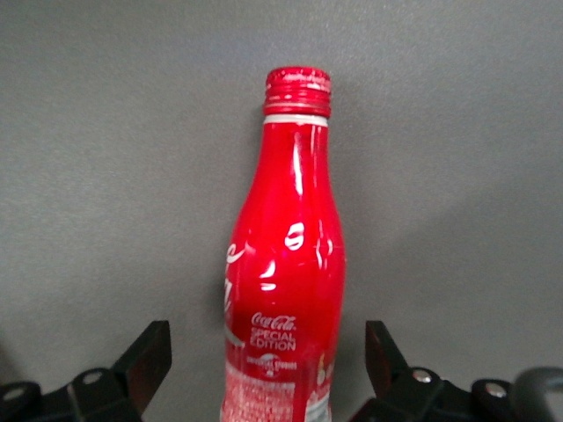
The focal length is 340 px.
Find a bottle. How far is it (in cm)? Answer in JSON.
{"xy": [283, 264], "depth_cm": 12.7}
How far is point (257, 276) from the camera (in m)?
0.13
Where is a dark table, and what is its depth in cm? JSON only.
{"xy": [106, 132], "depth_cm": 16.2}
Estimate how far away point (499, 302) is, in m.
0.18
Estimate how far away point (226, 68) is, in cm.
16.2
